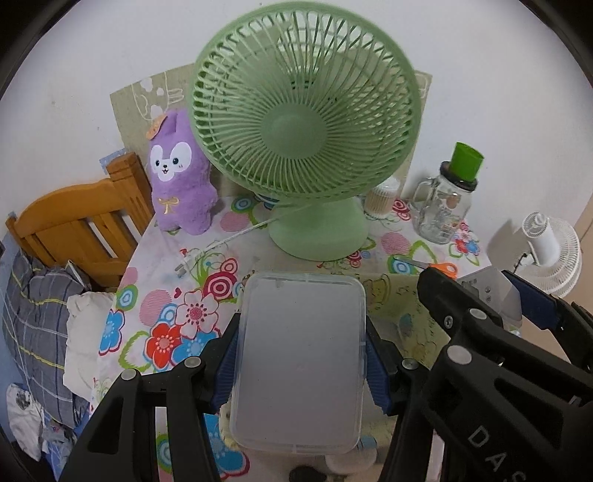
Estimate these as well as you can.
depth to pixel (390, 209) - 0.40 m.
closer: pixel (313, 213) or pixel (223, 102) - Pixel (223, 102).
pixel (363, 195) depth (from camera) - 0.44 m.
3D dist pixel (223, 102) to pixel (363, 195) - 0.35 m.
nearer to lens (pixel (222, 310) / pixel (272, 106)) - Pixel (272, 106).
pixel (341, 329) depth (from camera) - 0.09 m.
line length pixel (341, 329) to pixel (390, 209) - 0.37 m.
